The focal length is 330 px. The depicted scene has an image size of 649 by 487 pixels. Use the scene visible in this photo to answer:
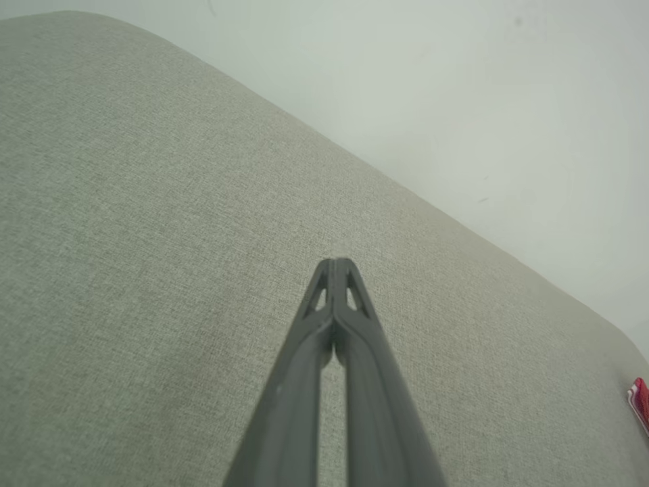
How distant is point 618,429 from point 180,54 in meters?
0.628

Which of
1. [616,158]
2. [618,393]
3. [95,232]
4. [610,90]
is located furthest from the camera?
[616,158]

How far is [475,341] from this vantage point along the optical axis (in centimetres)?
28.2

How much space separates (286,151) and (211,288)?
179 mm

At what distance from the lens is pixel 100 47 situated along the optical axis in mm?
292

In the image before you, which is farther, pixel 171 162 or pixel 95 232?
pixel 171 162

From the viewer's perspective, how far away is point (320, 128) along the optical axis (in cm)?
56.7

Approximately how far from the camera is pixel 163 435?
146 mm

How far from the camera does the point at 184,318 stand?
0.175 metres

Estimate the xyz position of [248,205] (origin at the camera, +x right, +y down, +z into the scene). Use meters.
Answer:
(-0.057, -0.028, 0.245)

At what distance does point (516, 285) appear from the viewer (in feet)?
1.369

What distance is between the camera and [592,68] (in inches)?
18.07

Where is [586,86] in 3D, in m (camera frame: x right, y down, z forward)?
(0.398, -0.238, 0.475)

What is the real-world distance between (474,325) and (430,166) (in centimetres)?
36.5

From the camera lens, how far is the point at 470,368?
259 millimetres

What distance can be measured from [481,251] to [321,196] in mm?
254

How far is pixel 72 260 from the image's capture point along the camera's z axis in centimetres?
16.5

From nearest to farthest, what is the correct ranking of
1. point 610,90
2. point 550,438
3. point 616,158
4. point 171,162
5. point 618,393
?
point 171,162, point 550,438, point 618,393, point 610,90, point 616,158

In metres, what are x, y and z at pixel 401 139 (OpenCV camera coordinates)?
(0.133, -0.180, 0.564)

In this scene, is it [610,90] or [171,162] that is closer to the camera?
[171,162]

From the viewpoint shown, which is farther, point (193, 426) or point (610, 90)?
point (610, 90)

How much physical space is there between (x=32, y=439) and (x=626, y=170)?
2.597ft

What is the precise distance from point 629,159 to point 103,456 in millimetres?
765
